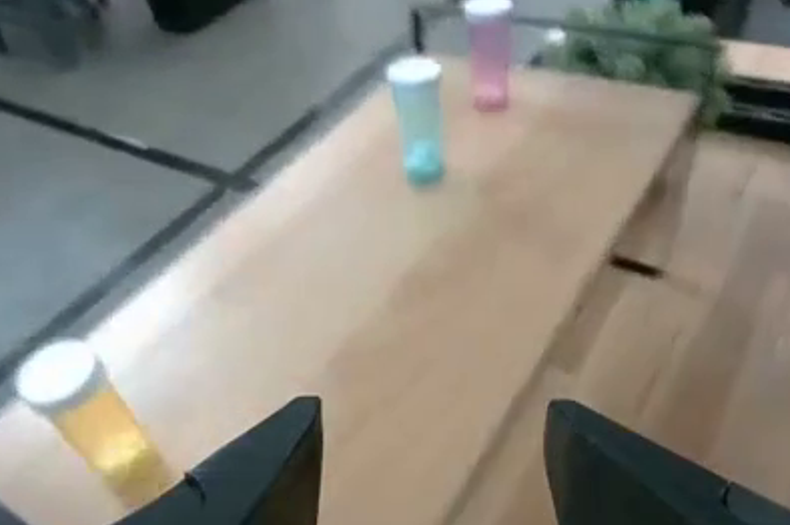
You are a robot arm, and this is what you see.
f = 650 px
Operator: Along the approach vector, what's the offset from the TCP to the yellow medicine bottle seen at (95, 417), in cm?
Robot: Close to 10.1 cm.
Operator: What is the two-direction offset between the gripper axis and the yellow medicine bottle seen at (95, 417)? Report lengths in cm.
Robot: Shift 11.1 cm left and 5.3 cm down.
